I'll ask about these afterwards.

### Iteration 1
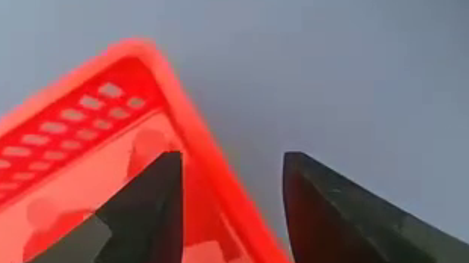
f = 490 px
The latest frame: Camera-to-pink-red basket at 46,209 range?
181 mm
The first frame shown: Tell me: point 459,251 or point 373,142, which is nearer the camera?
Point 459,251

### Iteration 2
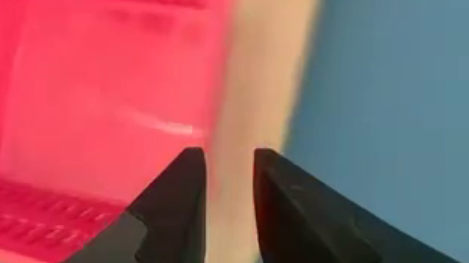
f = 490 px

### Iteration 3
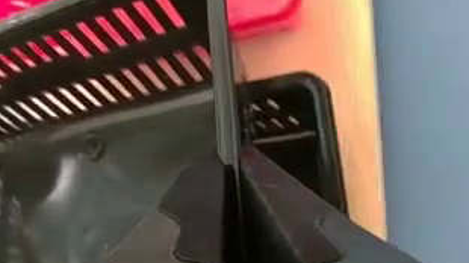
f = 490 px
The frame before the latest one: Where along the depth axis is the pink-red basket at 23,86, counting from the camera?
219 mm
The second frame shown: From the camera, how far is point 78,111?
215 mm
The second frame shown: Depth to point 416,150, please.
235 mm
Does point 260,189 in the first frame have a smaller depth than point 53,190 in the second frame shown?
Yes
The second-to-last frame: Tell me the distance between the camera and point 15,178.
218 mm
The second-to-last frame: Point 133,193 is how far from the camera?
210 mm
